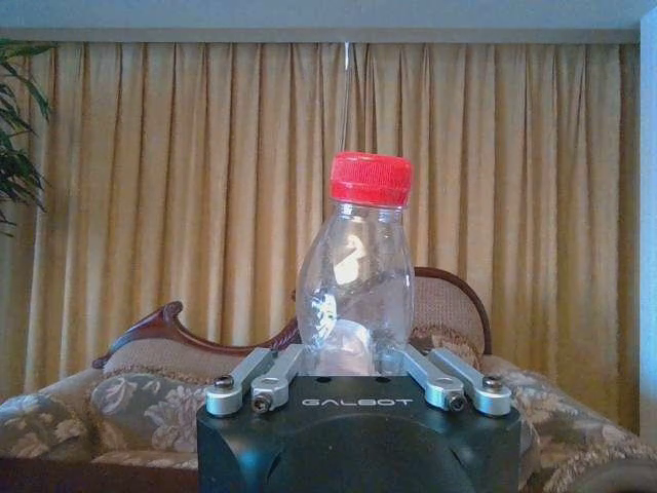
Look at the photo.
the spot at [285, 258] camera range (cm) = 225
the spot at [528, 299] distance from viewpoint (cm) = 223
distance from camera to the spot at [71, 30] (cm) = 217
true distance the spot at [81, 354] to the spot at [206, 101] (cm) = 163
